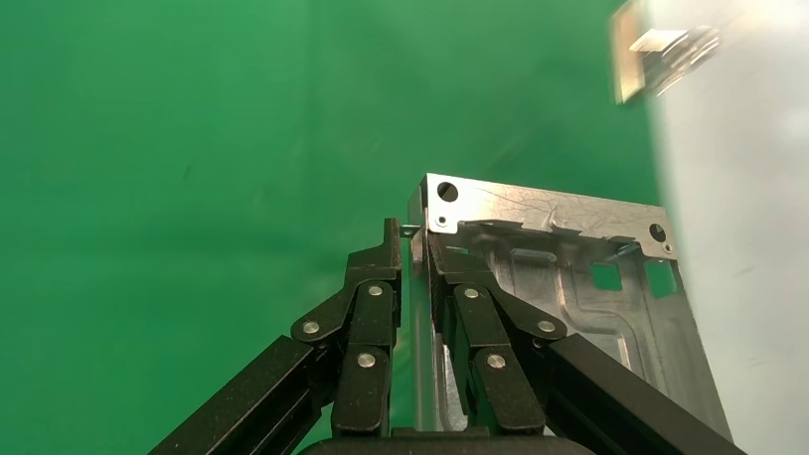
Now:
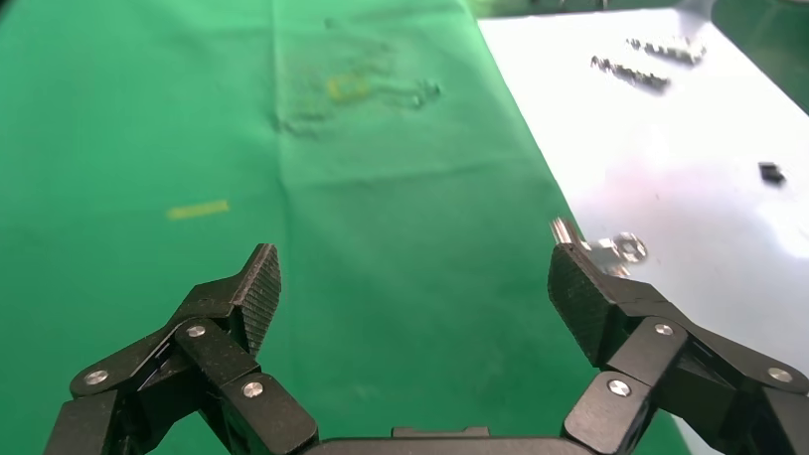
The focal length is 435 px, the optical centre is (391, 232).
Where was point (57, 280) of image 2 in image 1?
out of view
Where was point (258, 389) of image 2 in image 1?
on the gripper
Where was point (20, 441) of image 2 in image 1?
[34, 124]
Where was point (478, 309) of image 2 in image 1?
[512, 77]
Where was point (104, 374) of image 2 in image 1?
on the gripper
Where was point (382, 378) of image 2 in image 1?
[398, 126]
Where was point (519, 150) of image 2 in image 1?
out of view
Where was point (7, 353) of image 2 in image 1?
[4, 35]
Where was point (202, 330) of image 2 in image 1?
on the gripper
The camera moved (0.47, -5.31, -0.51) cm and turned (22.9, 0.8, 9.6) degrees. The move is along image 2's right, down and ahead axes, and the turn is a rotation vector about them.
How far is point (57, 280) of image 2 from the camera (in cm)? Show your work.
In image 1: out of view, so can't triangulate
Estimated depth ≈ 33.5 cm
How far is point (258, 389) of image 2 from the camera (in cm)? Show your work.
In image 1: it moves with the camera, so can't triangulate
Estimated depth ≈ 8.2 cm
